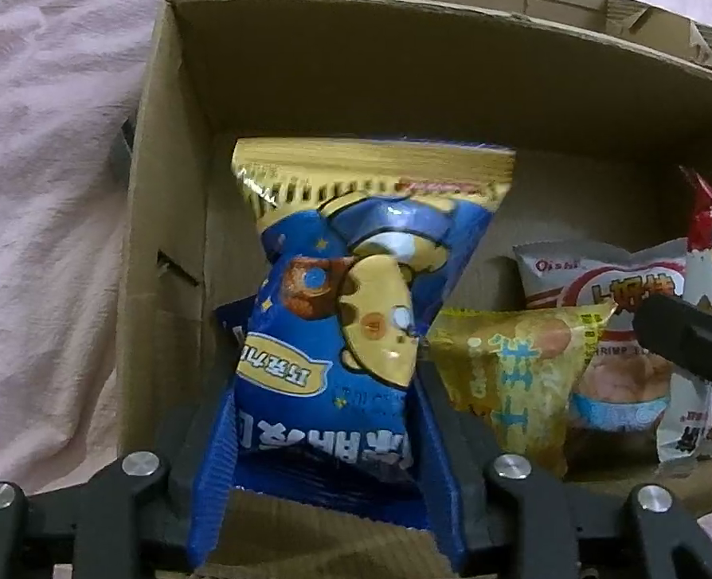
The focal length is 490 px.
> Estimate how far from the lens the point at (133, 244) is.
About 12.1cm.
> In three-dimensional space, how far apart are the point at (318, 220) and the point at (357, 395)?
About 4.0cm.
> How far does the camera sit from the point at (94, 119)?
About 25.9cm.
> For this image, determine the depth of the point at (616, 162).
About 26.0cm.
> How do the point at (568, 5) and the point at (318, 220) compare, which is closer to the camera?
The point at (318, 220).
